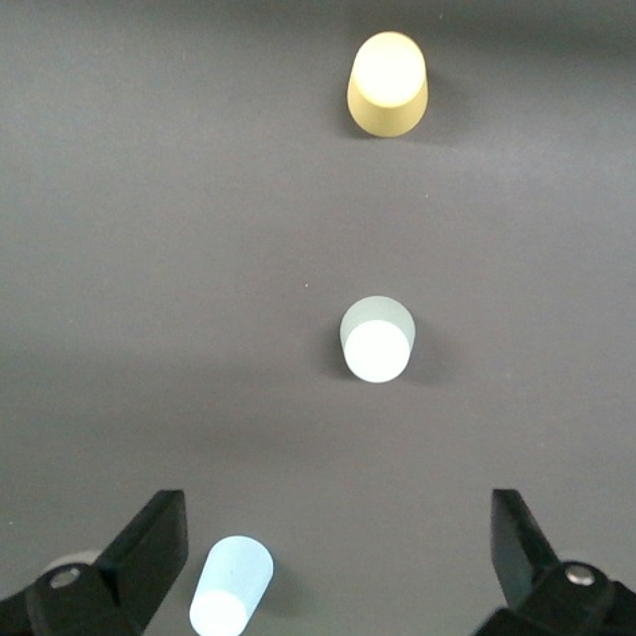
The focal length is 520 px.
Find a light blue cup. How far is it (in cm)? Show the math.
Position in the image: (234, 589)
Endpoints: (201, 574), (259, 603)
Apparent size = sqrt((259 - 201)**2 + (603 - 574)**2) = 65 px
Physical size ~ 6.7 cm
Distance from the camera = focal length * physical size / apparent size = 520 * 6.7 / 65 = 53.6 cm
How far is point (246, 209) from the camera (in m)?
0.518
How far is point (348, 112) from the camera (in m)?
0.499
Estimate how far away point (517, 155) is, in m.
0.502
